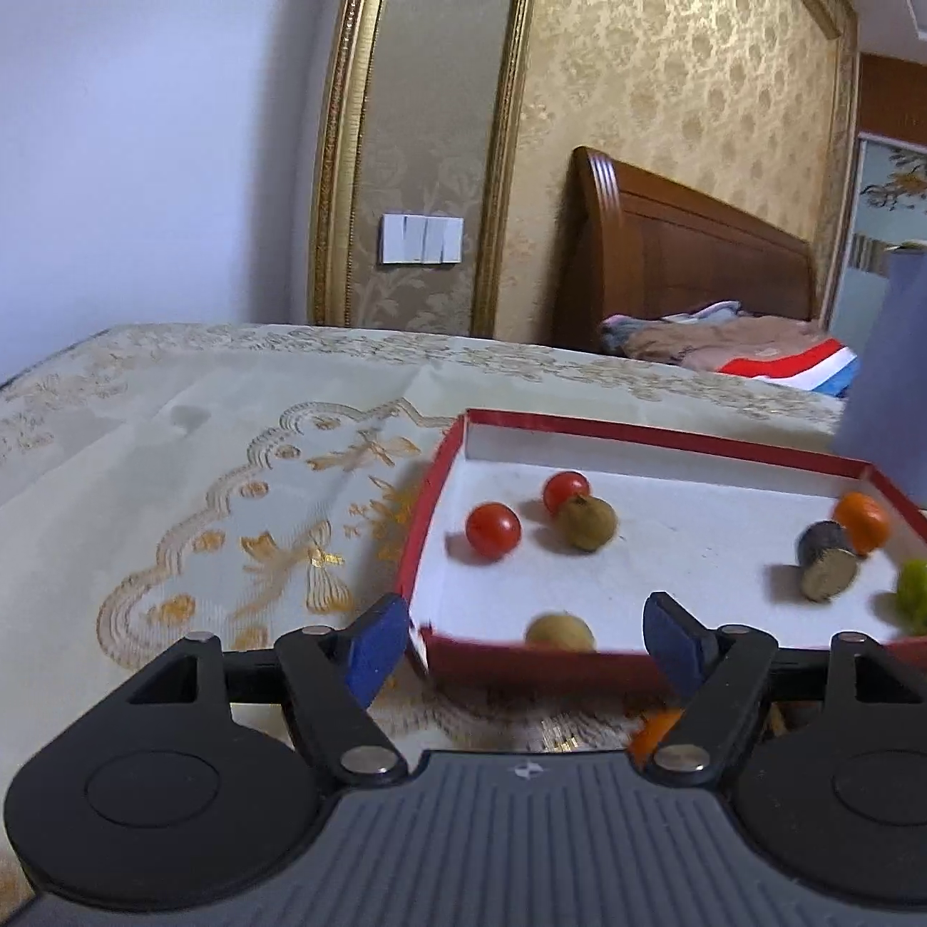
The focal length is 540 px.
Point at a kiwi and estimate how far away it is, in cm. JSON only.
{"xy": [585, 519], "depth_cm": 27.1}
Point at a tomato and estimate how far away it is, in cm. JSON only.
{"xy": [490, 526], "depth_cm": 25.4}
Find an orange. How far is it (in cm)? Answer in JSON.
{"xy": [858, 513], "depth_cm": 29.4}
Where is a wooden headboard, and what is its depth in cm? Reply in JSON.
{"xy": [652, 249], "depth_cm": 130.5}
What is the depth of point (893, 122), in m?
2.330
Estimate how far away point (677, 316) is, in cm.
142.0
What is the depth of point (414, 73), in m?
0.734
